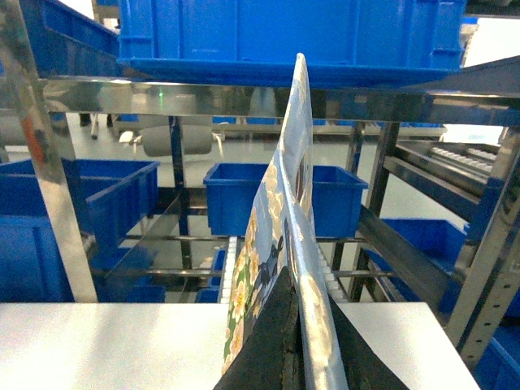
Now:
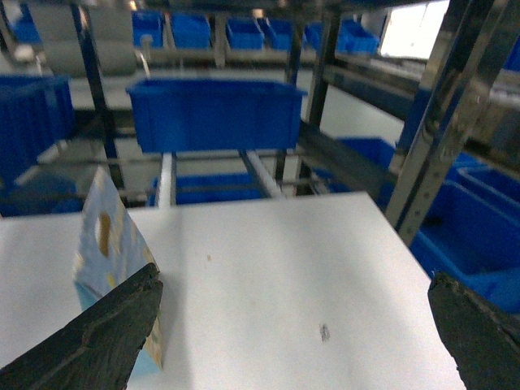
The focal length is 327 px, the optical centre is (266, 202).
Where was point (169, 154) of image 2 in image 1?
[235, 238]
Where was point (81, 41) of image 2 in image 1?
[172, 136]
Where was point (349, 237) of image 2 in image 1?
[407, 356]
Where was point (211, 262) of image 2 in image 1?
hidden
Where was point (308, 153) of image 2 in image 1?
[367, 240]
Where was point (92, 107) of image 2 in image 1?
[172, 184]
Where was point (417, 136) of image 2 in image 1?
[480, 251]
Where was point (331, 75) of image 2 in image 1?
[392, 165]
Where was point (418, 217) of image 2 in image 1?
[490, 327]
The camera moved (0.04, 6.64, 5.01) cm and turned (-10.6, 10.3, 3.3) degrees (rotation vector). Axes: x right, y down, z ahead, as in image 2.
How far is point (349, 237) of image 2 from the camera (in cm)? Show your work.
In image 1: (407, 356)
Lens distortion: small
Without the rotation = (407, 356) rotated by (10.6, -10.3, -3.3) degrees = (341, 275)
Disparity in y = 275 - 237 = 38 px
Pixels from centre = 275 - 202 = 73 px
Depth = (focal length · move down - pixels from centre · move ahead) / disparity = (327 · 6.64 - 73 · 5.01) / 38 = (2171.28 - 365.73) / 38 = 1805.55 / 38 = 47.5 cm
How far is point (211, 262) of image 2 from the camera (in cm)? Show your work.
In image 1: hidden, so can't triangulate
Estimated depth ≈ 41.4 cm
